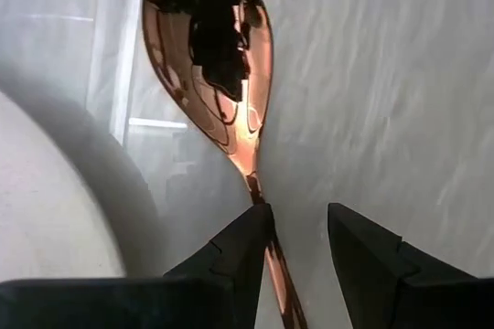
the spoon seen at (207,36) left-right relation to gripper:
left
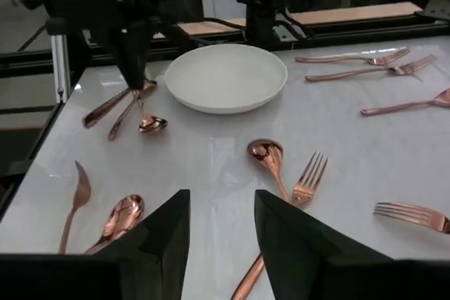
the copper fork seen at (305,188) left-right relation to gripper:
right
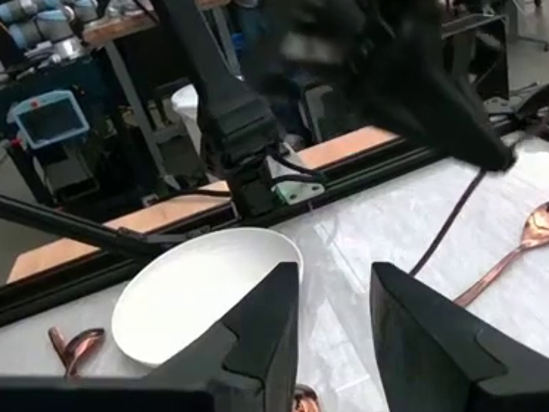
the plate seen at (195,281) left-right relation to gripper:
left
